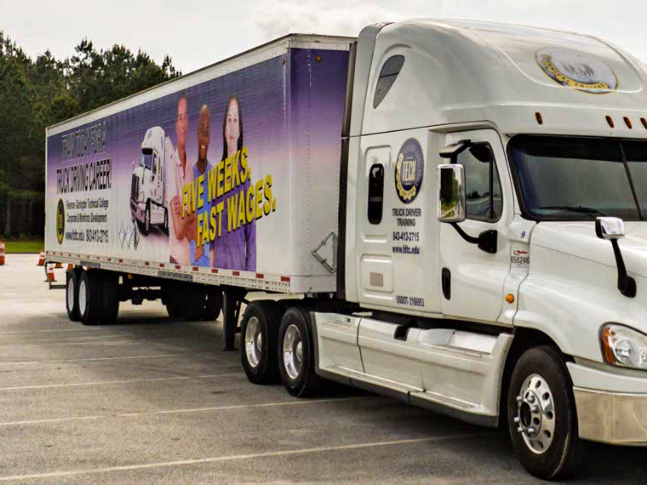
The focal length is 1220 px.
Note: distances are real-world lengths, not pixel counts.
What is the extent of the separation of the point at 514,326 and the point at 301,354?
11.2 feet

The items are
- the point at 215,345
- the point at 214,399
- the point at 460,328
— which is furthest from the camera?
the point at 215,345

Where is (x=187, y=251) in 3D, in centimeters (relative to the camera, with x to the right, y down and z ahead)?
(-145, 10, 1345)

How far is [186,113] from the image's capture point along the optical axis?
13410 millimetres

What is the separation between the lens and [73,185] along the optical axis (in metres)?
18.8

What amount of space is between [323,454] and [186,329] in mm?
10132

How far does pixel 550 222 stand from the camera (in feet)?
25.0

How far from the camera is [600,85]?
8382mm

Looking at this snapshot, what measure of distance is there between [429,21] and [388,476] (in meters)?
3.55

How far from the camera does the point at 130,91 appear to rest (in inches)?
3131

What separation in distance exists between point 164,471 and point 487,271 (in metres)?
2.40

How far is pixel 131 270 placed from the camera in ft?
52.0

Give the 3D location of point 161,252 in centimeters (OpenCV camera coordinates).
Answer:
(-186, 11, 1449)

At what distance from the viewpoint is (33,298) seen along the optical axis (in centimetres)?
2582

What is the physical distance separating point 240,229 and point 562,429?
5377mm

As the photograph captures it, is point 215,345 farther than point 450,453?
Yes

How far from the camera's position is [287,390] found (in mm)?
11038

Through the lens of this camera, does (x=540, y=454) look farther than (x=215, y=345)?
No

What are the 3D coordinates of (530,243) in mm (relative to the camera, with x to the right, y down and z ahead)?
(1300, 8, 7608)

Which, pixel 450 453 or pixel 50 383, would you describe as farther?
pixel 50 383

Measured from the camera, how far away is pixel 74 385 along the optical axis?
12.1m

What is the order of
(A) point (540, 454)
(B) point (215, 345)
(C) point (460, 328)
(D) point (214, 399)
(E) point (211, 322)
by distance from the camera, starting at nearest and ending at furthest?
(A) point (540, 454) < (C) point (460, 328) < (D) point (214, 399) < (B) point (215, 345) < (E) point (211, 322)

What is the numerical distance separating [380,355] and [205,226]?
4081 millimetres
